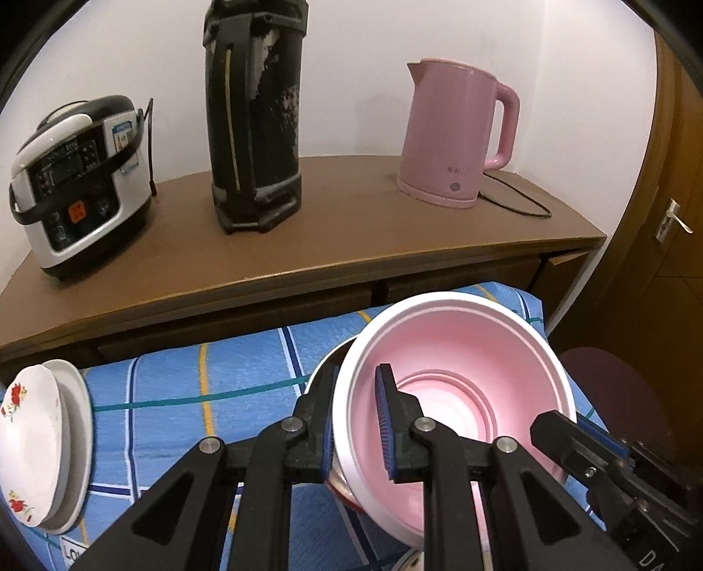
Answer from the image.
Input: Point to a pink bowl. Answer "null" if you can't see it.
Output: 462,364
Input: Say the depth of the point at 138,241. Tell me briefly.
Output: Somewhere near 26.1 cm.
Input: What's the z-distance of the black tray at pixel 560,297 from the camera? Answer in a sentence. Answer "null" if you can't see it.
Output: null
